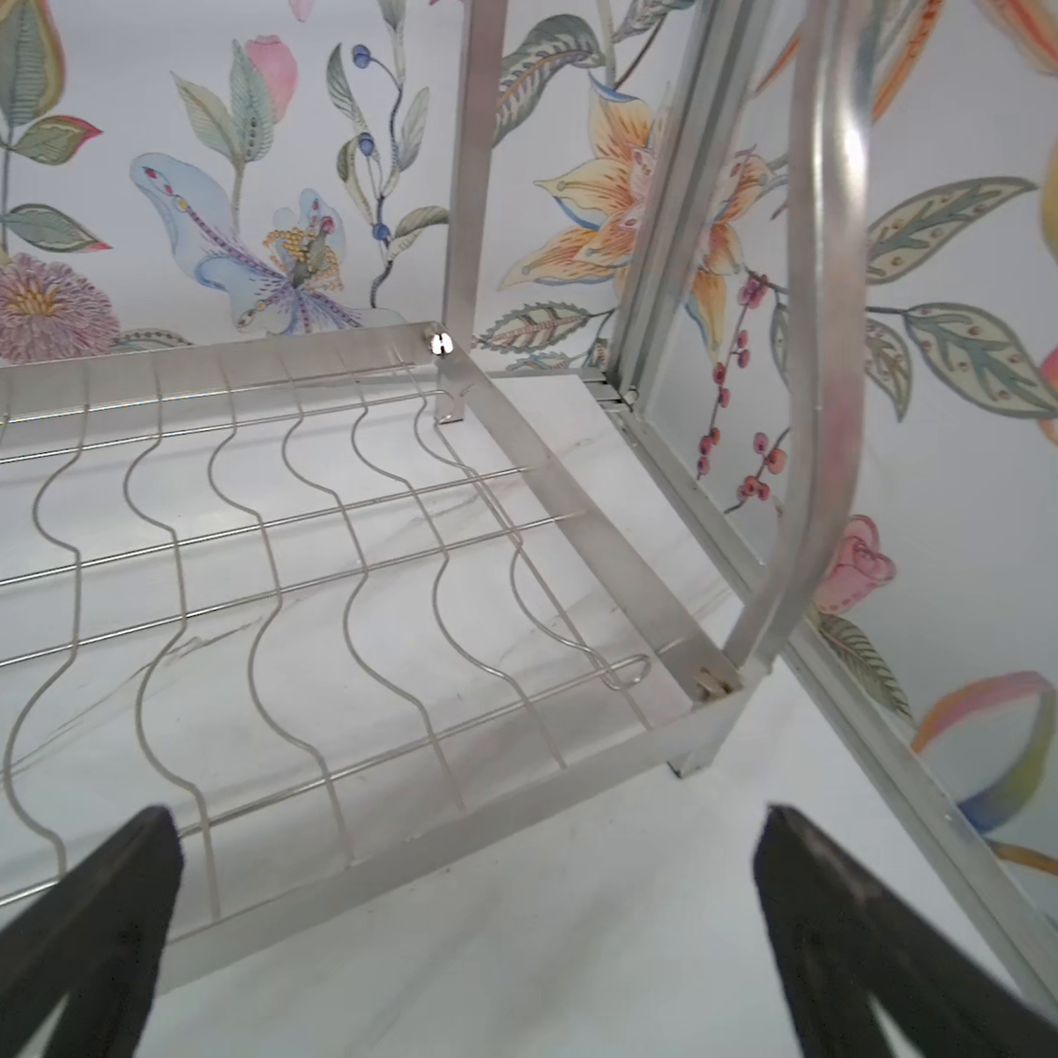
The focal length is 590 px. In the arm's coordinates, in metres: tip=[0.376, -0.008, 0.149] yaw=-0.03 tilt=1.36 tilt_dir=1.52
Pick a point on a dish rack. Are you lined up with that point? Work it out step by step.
Dish rack: at (247, 585)
Going straight down, the gripper lands at: (418, 1050)
Gap right in the image ~ -0.094 m
Gap up in the image ~ 0.165 m
Image right, in the arm's axes = (cos(yaw), sin(yaw)) = (cos(-0.03), sin(-0.03)) = (1.000, -0.030)
Image up, in the arm's axes = (-sin(yaw), cos(yaw)) = (0.030, 1.000)
Move = gap right * image right + gap up * image up = -0.094 * (1.000, -0.030) + 0.165 * (0.030, 1.000) = (-0.089, 0.168) m
Target = tip + move = (0.376, -0.008) + (-0.089, 0.168) = (0.287, 0.160) m
Distance to move = sqrt((-0.089)**2 + 0.168**2) = 0.190 m
Lined up (within 0.02 m)? 0.190 >= 0.02, so no
